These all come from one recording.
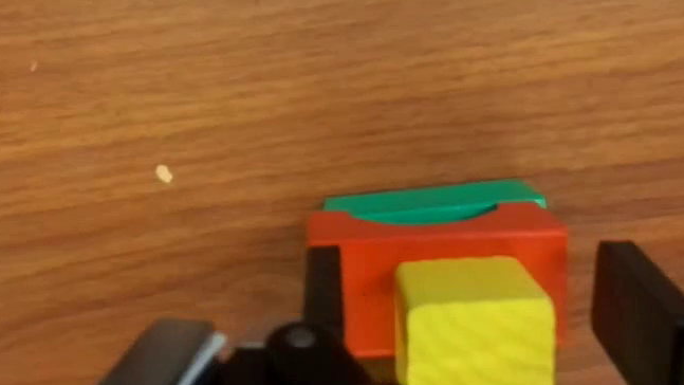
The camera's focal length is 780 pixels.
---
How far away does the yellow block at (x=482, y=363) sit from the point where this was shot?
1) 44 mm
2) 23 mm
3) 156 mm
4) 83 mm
3)
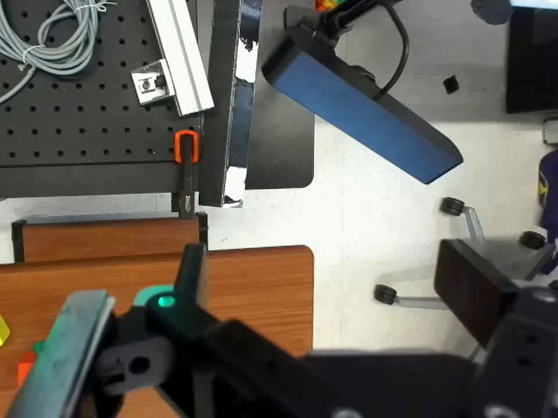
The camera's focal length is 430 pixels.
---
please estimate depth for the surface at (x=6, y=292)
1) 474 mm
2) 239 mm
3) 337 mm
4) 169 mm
1)
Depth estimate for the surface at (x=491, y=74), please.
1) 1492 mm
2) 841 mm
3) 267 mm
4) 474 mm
1)
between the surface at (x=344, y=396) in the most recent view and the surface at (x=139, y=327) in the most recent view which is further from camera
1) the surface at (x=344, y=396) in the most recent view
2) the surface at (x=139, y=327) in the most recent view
2)
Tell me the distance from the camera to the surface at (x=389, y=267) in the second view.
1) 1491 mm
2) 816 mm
1)
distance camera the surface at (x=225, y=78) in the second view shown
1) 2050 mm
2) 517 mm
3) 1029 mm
2)
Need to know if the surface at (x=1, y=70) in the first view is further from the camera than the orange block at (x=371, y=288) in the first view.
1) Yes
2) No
1)
